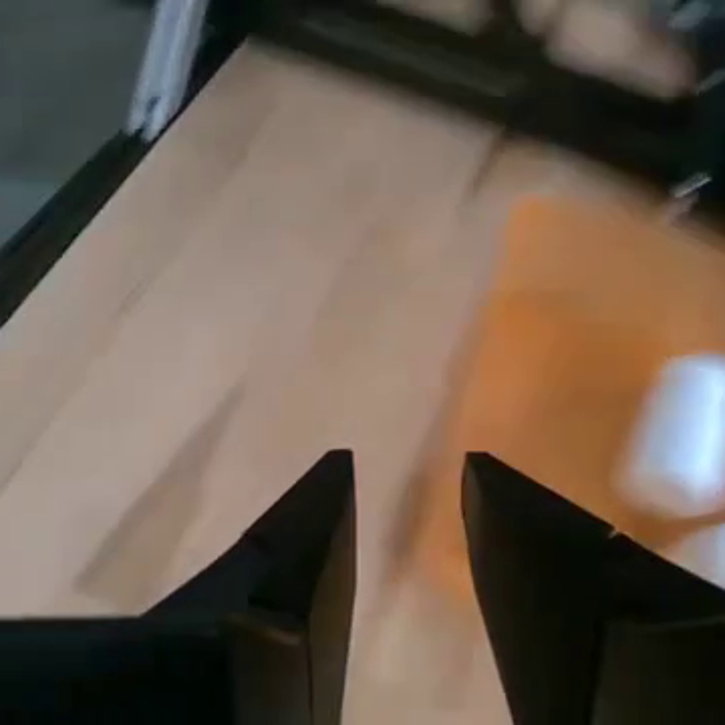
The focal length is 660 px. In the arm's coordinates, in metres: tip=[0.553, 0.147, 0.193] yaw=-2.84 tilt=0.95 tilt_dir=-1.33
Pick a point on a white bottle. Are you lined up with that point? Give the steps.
White bottle: at (691, 433)
Going straight down, the gripper lands at: (342, 664)
Gap right in the image ≈ 0.146 m
Gap up in the image ≈ 0.085 m
Image right, in the arm's axes = (cos(yaw), sin(yaw)) = (cos(-2.84), sin(-2.84)) = (-0.955, -0.297)
Image up, in the arm's axes = (-sin(yaw), cos(yaw)) = (0.297, -0.955)
Move = gap right × image right + gap up × image up = 0.146 × (-0.955, -0.297) + 0.085 × (0.297, -0.955) = (-0.114, -0.125) m
Goal = tip + move = (0.553, 0.147) + (-0.114, -0.125) = (0.439, 0.022) m
Length of the move = √((-0.114)² + (-0.125)²) = 0.169 m
Lined up (within 0.02 m)? 0.169 ≥ 0.02, so no
